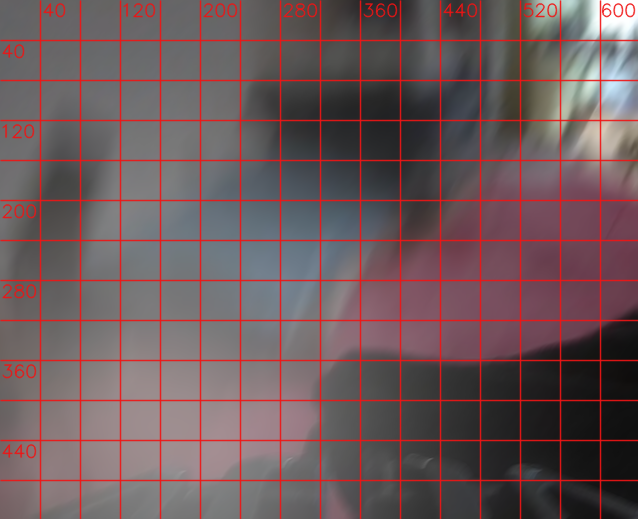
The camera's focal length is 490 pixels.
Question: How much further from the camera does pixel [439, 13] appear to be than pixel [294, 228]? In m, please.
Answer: 0.934 m

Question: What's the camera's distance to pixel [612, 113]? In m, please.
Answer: 2.306 m

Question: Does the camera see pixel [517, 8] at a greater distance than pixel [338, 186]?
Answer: yes

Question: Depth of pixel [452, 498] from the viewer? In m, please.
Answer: 0.075 m

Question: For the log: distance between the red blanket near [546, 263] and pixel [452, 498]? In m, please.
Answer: 0.491 m

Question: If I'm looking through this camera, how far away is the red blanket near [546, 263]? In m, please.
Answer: 0.508 m

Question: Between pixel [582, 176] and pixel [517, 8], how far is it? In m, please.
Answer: 1.293 m

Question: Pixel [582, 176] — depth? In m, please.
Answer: 0.673 m

